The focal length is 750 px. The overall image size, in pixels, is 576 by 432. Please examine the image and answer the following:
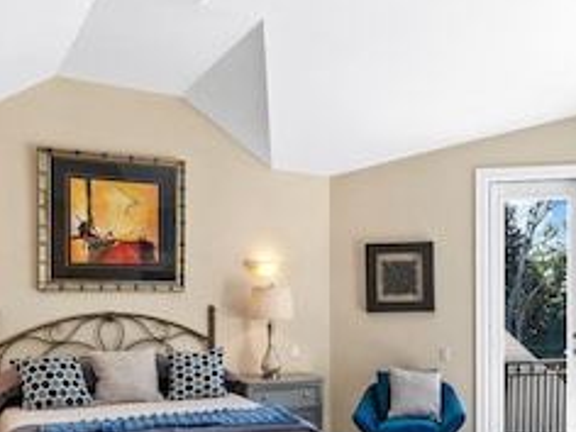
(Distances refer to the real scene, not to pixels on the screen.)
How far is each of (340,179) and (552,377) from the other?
247 centimetres

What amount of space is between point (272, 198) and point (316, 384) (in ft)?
5.24

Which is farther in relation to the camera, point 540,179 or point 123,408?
point 540,179

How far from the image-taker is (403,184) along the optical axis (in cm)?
637

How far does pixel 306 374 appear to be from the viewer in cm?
604

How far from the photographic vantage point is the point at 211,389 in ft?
17.7

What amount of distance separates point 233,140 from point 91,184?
1.14m

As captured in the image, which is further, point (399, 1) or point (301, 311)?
point (301, 311)

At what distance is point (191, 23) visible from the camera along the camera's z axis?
4.78 metres

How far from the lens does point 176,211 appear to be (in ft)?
19.9

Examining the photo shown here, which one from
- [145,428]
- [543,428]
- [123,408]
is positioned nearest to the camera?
[145,428]

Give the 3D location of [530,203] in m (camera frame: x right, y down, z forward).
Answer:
(2.03, -0.11, 6.04)

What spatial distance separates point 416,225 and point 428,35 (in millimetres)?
2052

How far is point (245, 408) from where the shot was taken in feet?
15.1

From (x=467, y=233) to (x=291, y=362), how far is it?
1.82 m

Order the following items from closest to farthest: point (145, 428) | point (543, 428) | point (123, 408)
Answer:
point (145, 428) → point (123, 408) → point (543, 428)

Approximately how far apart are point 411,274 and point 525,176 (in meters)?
1.26

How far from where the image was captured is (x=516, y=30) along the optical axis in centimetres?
454

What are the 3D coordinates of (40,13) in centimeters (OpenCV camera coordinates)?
(-122, -102, 425)

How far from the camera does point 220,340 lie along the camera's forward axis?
6.12 metres

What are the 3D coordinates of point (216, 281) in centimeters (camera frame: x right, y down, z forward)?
(-53, 54, 616)

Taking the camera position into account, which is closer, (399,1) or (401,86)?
(399,1)

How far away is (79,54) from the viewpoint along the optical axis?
214 inches
